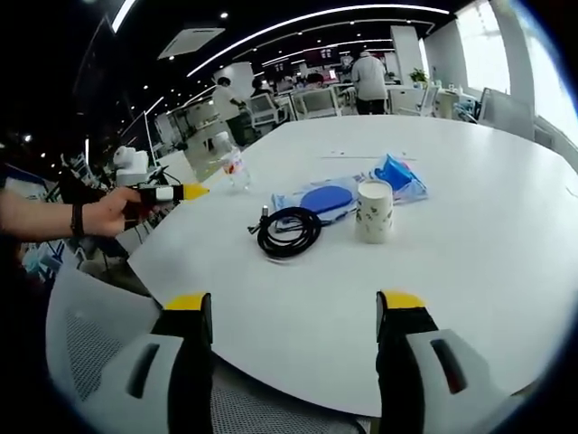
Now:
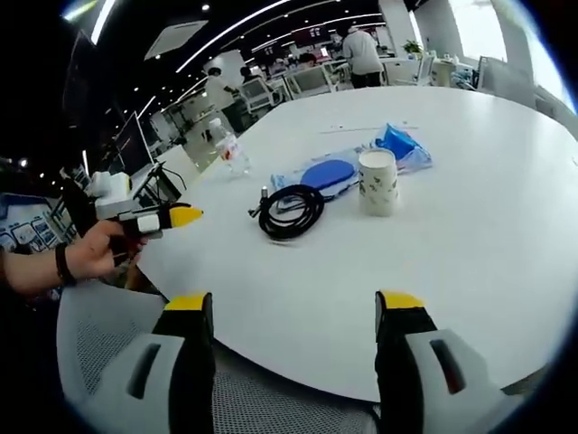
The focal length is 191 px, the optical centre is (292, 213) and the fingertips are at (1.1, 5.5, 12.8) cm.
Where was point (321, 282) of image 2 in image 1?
[314, 301]
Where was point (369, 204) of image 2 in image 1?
[364, 232]
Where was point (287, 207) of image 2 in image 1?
[285, 227]
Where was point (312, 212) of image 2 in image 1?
[310, 235]
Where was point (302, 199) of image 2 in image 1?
[301, 221]
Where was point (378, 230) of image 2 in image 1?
[373, 256]
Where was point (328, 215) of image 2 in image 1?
[324, 238]
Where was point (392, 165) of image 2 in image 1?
[388, 196]
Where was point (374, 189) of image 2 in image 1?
[370, 218]
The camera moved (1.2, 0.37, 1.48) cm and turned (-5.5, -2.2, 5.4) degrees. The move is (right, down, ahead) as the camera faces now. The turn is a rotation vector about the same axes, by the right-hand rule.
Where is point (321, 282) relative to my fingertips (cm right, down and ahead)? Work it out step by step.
In image 1: (314, 301)
Lens distortion: small
With the camera's turn undone = (314, 301) rotated by (5.5, 2.2, -5.4) degrees = (328, 277)
Disparity in x = 328 - 321 = 7 px, too small to triangulate
Estimated depth: about 22.5 cm
Right of the camera: about 3.6 cm
Down from the camera: about 8.5 cm
Offset = (right, down, depth) - fingertips = (3.6, 8.5, 22.5) - (1.1, 5.5, 12.8) = (2.5, 3.0, 9.7) cm
Between the fingers? no
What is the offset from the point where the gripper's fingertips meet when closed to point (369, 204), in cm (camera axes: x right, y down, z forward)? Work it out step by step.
In image 1: (364, 232)
Lens distortion: small
With the camera's turn undone = (364, 232) rotated by (5.5, 2.2, -5.4) degrees = (373, 206)
Disparity in x = 373 - 369 = 4 px, too small to triangulate
Estimated depth: about 26.2 cm
Right of the camera: about 11.3 cm
Down from the camera: about -1.3 cm
Offset = (right, down, depth) - fingertips = (11.3, -1.3, 26.2) - (1.1, 5.5, 12.8) = (10.2, -6.8, 13.4) cm
Between the fingers? no
